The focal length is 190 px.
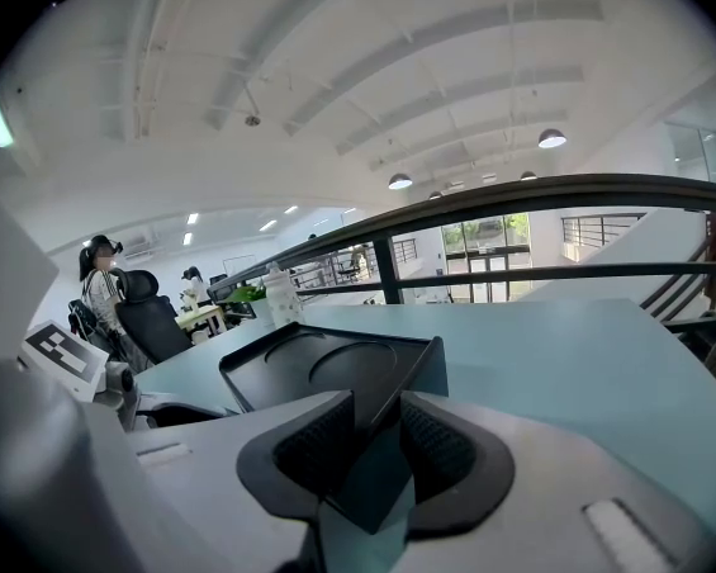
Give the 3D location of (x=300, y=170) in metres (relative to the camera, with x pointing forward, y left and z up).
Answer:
(3.626, 1.207, 2.409)

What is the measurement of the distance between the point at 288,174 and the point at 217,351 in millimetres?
3893

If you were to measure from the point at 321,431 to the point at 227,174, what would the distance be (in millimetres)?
3806

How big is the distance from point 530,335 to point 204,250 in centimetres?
570.5

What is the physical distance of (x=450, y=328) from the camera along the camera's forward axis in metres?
0.36

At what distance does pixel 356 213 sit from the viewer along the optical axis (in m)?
5.77

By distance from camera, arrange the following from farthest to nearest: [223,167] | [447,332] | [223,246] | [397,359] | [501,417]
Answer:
[223,246], [223,167], [447,332], [397,359], [501,417]

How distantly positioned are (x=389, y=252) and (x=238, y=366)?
0.54 m

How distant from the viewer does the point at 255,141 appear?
283.2cm

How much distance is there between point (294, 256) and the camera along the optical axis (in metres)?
0.95

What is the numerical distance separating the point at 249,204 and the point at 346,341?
364.5 centimetres

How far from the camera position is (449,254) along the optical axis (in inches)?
229.58

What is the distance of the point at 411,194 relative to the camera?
235.65 inches

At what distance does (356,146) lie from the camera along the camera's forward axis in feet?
13.40

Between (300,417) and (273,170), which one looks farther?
(273,170)

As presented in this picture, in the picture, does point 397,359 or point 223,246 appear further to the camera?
point 223,246

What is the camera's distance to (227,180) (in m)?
2.62

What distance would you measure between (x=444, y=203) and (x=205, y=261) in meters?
5.49

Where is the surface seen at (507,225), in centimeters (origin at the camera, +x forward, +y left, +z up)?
(439.5, -417.5, 180.0)

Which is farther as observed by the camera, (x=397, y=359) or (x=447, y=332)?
(x=447, y=332)

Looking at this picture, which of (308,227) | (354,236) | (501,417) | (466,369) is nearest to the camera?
(501,417)

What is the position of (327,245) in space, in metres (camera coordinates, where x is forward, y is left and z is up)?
(0.777, 0.125, 0.169)

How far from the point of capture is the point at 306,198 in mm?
3793
